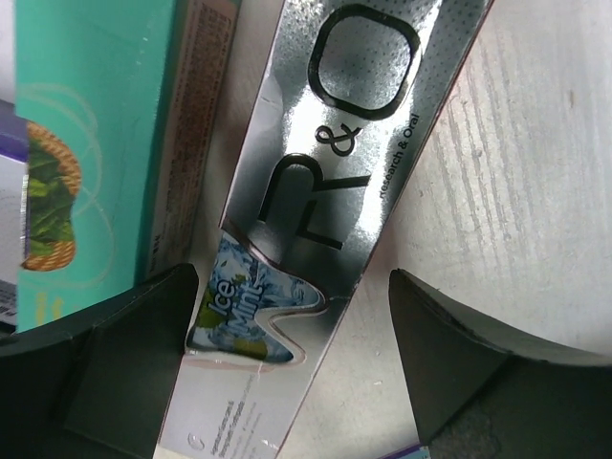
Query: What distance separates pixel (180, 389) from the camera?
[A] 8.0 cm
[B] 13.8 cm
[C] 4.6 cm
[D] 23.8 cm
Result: [B]
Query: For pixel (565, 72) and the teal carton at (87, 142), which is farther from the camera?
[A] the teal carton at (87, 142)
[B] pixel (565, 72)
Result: [B]
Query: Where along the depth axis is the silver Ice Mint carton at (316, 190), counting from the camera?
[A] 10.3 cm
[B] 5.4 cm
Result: [A]
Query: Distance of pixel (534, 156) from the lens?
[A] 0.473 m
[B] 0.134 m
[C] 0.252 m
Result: [B]
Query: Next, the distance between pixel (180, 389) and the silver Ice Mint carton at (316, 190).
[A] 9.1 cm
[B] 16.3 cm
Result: [A]
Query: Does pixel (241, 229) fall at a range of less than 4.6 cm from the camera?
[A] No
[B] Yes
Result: [A]
